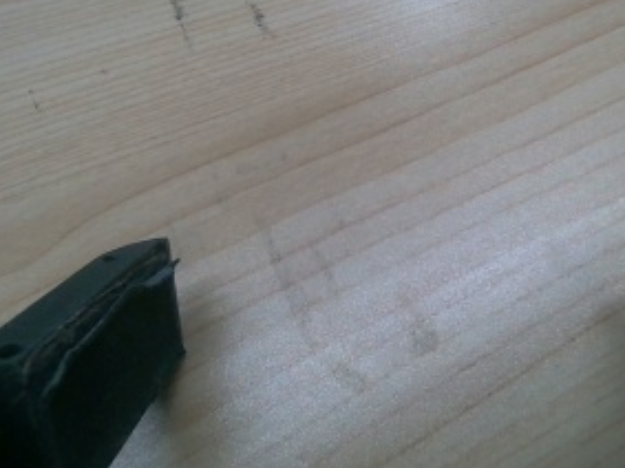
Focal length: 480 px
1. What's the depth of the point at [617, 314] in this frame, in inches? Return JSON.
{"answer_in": 3.7}
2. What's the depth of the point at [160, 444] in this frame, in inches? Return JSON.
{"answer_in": 3.7}
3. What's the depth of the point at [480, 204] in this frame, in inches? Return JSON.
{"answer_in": 4.2}
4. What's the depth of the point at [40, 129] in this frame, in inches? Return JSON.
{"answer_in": 5.1}
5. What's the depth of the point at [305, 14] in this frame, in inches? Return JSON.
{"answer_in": 5.4}
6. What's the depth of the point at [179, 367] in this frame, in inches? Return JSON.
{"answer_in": 3.9}
